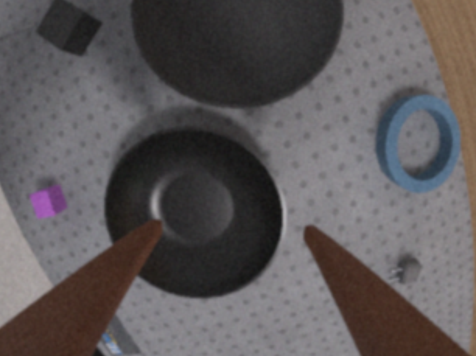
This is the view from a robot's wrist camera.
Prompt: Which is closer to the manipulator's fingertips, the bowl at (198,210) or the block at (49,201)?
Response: the bowl

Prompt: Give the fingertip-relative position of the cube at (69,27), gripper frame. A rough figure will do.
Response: left: 0.15 m; up: 0.15 m; forward: 0.09 m

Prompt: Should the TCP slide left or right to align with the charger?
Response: right

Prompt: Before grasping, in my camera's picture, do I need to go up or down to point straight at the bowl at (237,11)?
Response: up

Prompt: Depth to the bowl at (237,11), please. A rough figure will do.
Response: 0.26 m

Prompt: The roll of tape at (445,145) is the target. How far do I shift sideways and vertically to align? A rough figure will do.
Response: right: 0.24 m; up: 0.03 m

